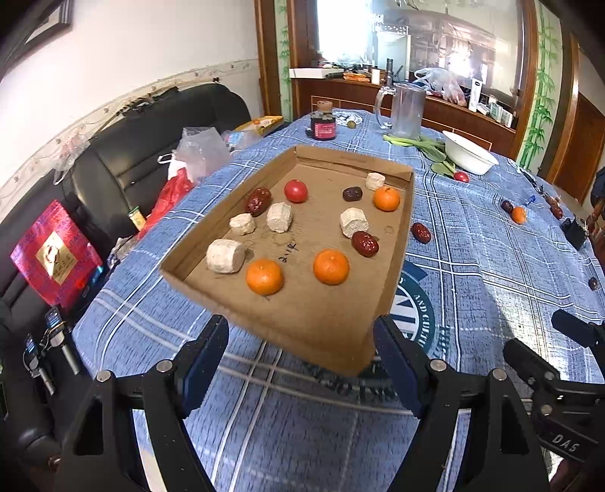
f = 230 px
The camera sees pixel (424, 179) at a depth of 357 millimeters.
The camera sees the black leather sofa @ (143, 144) at a depth of 783 millimeters.
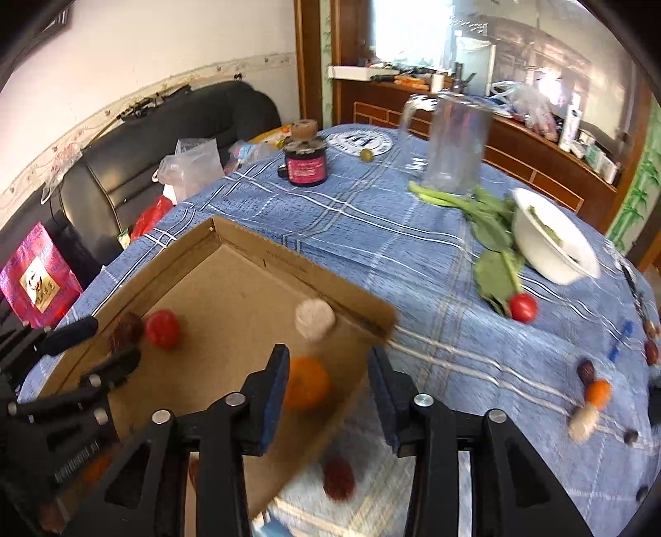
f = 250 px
The camera sees the small tomato @ (523, 307) at a depth of 177 millimeters.
The camera sees the blurred date @ (339, 479) at a depth of 116 millimeters.
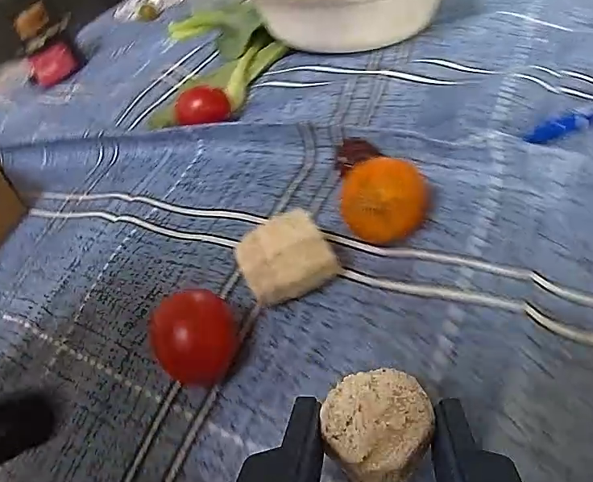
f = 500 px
The camera sees the tomato @ (192, 335) at a depth of 155 millimeters.
The camera sees the round cake @ (378, 438) at a depth of 104 millimeters.
